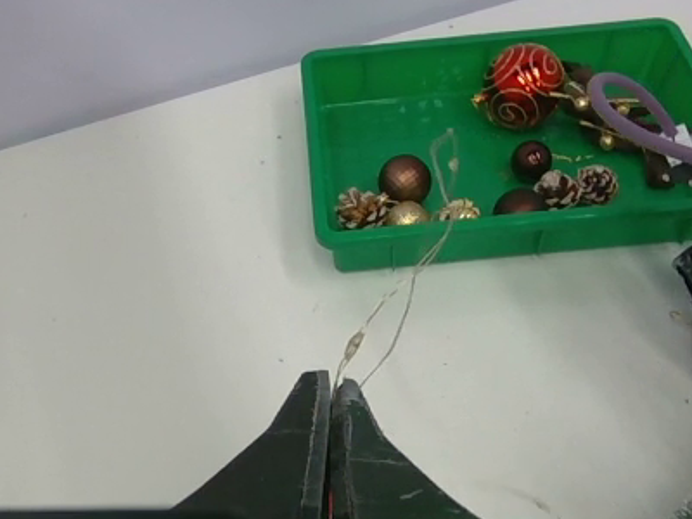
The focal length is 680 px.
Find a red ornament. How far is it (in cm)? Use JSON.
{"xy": [516, 99], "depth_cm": 62.8}
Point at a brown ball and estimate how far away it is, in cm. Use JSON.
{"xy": [405, 177], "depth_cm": 59.3}
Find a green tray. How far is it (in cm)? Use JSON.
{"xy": [378, 101], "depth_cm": 70.6}
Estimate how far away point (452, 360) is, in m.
0.54
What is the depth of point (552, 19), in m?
0.77
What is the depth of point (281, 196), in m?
0.65
